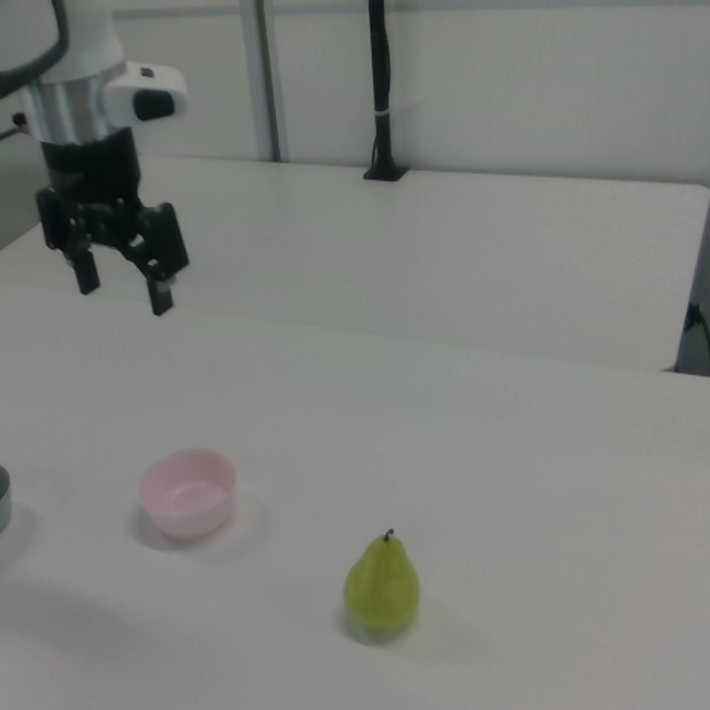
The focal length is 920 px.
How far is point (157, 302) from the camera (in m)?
0.811
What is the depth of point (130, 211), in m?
0.769
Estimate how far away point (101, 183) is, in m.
0.747
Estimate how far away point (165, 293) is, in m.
0.806
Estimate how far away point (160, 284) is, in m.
0.799
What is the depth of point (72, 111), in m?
0.705
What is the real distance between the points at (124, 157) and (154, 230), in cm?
6.4
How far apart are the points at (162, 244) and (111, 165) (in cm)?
7.5
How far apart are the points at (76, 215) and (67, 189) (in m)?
0.045
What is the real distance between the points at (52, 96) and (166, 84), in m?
0.089
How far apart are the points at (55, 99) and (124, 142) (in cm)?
6.9
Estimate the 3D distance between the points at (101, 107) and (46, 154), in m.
0.067
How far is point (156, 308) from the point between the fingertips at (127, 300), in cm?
4.9
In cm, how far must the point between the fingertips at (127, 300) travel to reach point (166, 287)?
6.1
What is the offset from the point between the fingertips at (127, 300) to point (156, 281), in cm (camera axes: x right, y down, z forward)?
3.2, -1.4, -5.2
